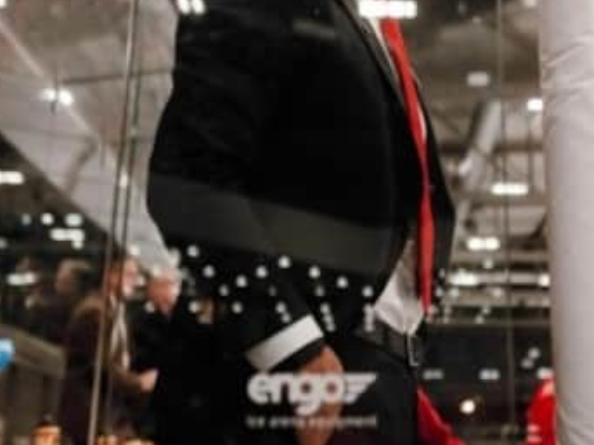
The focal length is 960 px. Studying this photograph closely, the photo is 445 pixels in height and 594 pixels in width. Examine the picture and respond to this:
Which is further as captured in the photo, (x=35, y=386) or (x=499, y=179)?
(x=35, y=386)

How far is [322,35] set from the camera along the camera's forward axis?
1783 millimetres

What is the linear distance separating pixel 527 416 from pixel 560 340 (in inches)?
37.5

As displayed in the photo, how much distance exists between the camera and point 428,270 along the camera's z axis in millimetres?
1755

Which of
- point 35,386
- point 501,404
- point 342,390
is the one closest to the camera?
point 342,390

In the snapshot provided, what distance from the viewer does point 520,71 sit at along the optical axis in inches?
77.5

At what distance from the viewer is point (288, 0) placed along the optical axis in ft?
6.01

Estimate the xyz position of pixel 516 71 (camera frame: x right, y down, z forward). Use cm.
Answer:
(46, -32, 197)

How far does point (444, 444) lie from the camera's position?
1.71m

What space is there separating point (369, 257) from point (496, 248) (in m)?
0.55

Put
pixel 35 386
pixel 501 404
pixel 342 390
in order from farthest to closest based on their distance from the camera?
pixel 35 386
pixel 501 404
pixel 342 390

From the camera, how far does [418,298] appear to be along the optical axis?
5.71ft

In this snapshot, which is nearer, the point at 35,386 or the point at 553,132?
the point at 553,132

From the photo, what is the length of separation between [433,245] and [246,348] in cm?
40

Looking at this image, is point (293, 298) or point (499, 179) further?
point (499, 179)

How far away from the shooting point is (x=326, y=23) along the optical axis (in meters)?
1.79

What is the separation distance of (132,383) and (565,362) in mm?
772

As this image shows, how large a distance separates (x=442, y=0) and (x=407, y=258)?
2.01ft

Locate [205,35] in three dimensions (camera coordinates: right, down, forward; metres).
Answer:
(-0.17, -0.36, 1.85)

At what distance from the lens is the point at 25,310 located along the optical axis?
695 cm

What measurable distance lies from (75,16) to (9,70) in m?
1.03

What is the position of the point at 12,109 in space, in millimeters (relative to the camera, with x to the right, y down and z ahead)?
(-1417, -572, 4986)

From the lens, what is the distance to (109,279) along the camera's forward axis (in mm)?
1805
